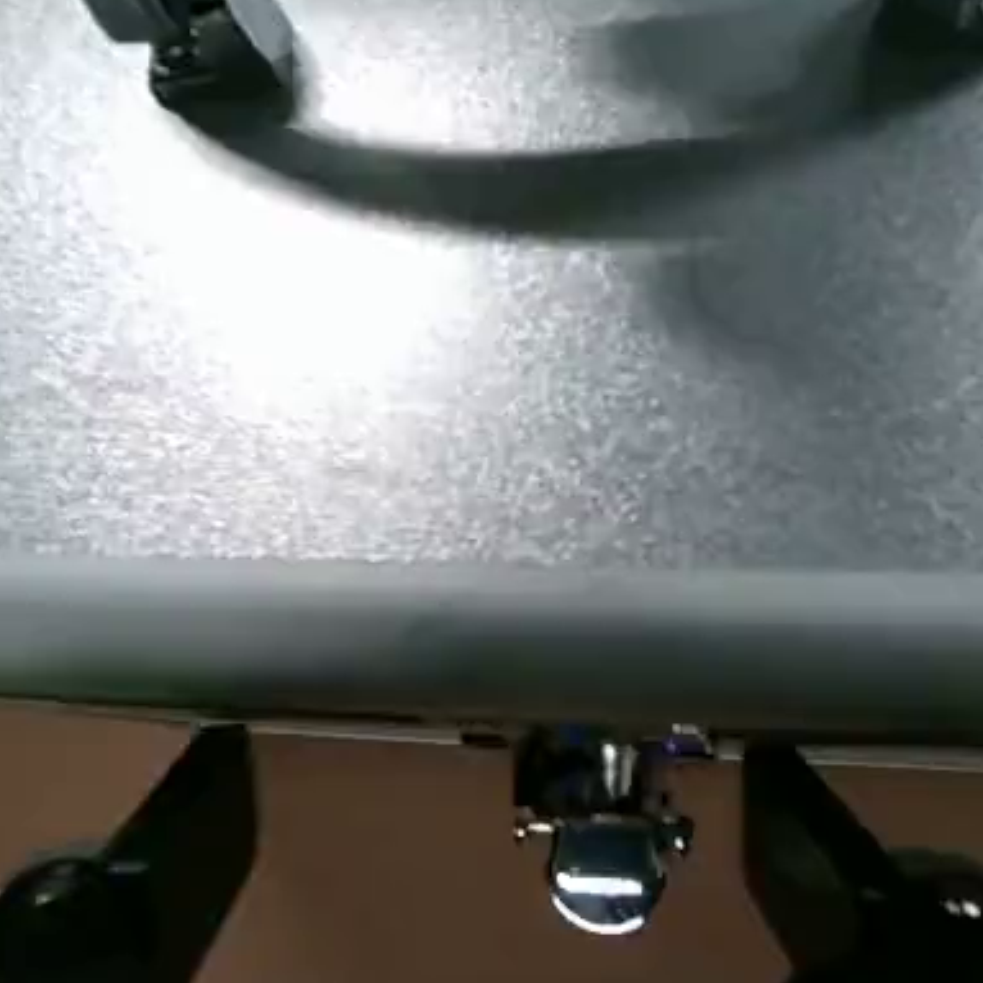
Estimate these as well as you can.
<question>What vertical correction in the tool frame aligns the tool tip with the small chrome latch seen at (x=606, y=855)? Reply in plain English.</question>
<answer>The TCP, moving up or down in the tool frame to center on the small chrome latch seen at (x=606, y=855), needs to go 9 millimeters down.</answer>
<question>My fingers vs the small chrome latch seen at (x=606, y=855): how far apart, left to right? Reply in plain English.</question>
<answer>I need to move sideways to line up with the small chrome latch seen at (x=606, y=855), and the move is 15 millimeters to the right.</answer>
